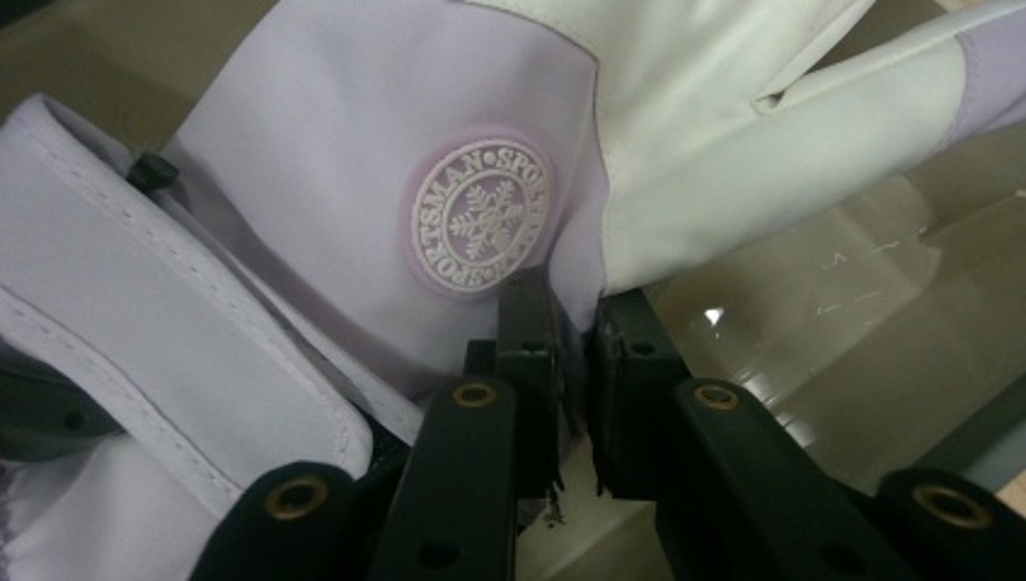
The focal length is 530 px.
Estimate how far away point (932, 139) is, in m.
0.090
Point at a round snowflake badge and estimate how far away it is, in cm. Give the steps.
Position in the image: (482, 219)
Opposite edges: (436, 167), (526, 258)
Span in the image = √((526 − 436)² + (258 − 167)²) = 128 px
Physical span ≈ 2.2 cm
Depth = focal length × physical span ÷ span in the image = 530 × 2.2 ÷ 128 = 9.1 cm
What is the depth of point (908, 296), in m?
0.166
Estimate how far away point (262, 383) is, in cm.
7.2
